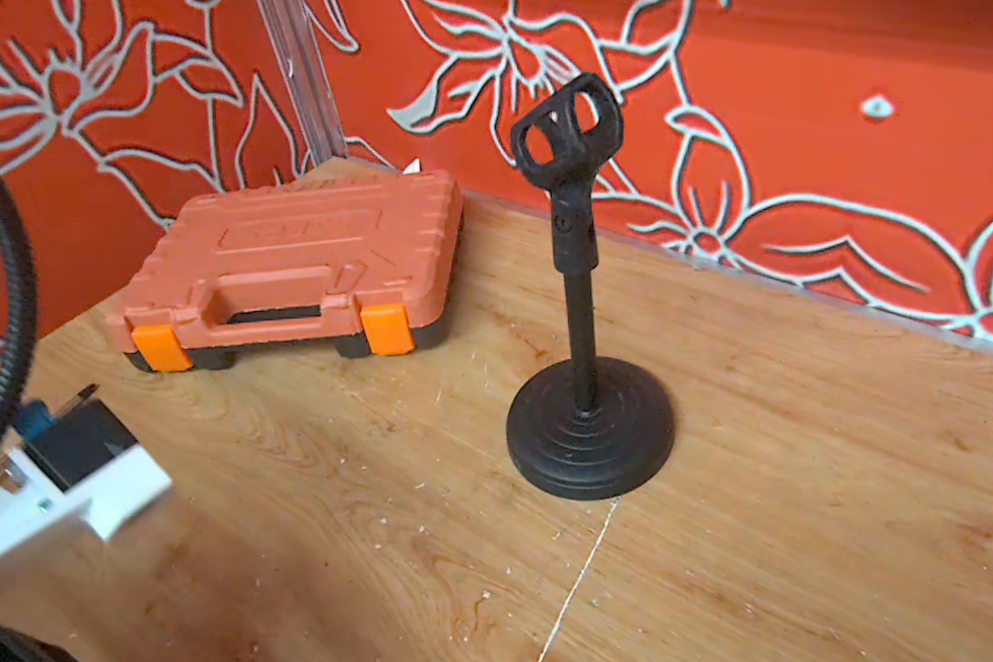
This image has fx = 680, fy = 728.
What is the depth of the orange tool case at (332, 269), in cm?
56.9
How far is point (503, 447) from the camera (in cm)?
47.3
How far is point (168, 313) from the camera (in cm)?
53.3
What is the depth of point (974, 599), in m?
0.361
